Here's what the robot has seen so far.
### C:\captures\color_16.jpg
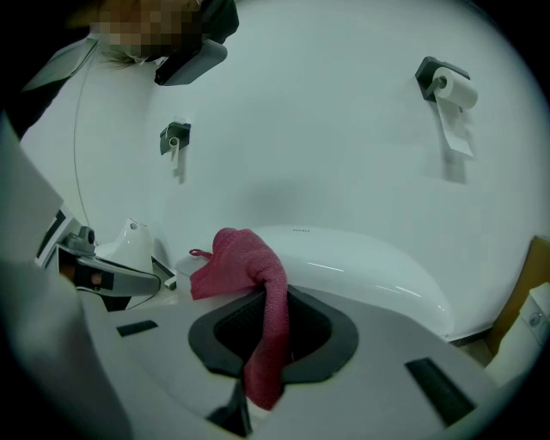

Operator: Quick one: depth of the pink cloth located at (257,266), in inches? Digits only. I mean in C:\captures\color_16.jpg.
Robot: 4
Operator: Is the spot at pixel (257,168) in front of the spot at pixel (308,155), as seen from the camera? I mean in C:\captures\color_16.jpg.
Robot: Nope
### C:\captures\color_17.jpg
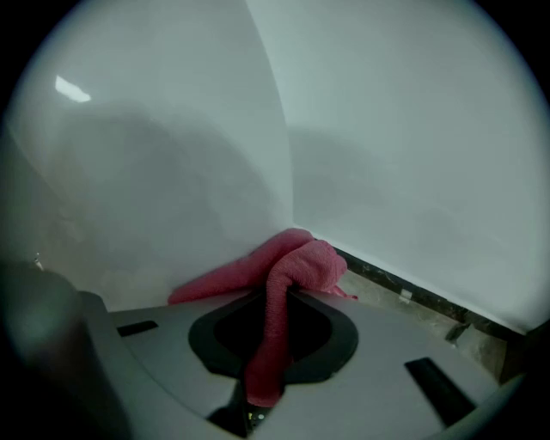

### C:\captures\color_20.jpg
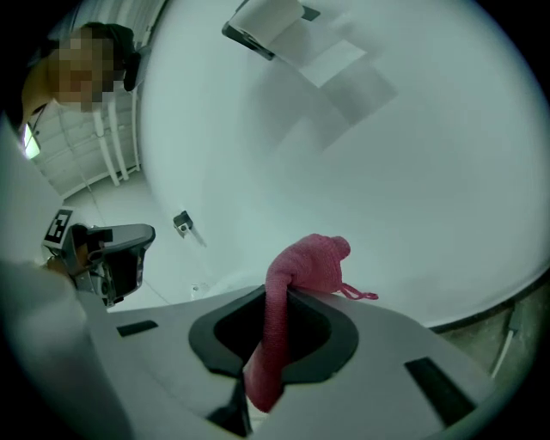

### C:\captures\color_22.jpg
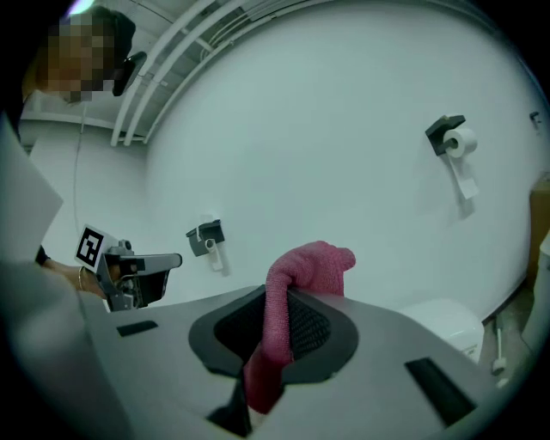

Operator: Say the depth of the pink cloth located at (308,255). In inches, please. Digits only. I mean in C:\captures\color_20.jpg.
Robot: 4
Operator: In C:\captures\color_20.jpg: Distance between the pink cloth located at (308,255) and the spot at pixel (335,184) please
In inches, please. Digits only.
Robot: 8
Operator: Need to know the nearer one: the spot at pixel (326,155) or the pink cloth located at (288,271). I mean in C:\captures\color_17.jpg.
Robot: pink cloth located at (288,271)
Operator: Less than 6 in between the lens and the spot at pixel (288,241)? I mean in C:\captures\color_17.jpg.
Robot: Yep
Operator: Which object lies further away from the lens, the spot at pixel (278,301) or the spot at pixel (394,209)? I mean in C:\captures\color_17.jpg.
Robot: spot at pixel (394,209)
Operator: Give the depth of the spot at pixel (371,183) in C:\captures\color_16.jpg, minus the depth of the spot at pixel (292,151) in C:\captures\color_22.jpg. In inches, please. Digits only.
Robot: -7
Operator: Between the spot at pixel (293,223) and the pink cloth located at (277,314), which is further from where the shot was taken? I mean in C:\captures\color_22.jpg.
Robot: spot at pixel (293,223)
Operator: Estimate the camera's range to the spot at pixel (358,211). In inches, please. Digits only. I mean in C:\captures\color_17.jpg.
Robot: 10
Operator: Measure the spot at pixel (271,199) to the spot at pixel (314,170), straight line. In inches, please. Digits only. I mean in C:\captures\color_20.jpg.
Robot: 6
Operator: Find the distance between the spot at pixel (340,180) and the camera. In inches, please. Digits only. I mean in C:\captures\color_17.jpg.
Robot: 9
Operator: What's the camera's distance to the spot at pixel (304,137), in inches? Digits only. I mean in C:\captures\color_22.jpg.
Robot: 17
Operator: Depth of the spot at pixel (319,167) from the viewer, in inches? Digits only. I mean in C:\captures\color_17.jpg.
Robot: 10
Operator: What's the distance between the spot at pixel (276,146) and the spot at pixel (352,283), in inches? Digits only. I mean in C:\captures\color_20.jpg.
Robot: 17
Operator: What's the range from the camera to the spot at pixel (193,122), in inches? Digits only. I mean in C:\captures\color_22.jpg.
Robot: 28
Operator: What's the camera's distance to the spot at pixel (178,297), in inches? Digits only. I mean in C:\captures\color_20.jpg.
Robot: 52
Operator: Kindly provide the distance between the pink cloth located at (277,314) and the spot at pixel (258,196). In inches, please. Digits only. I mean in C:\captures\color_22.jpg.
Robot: 19
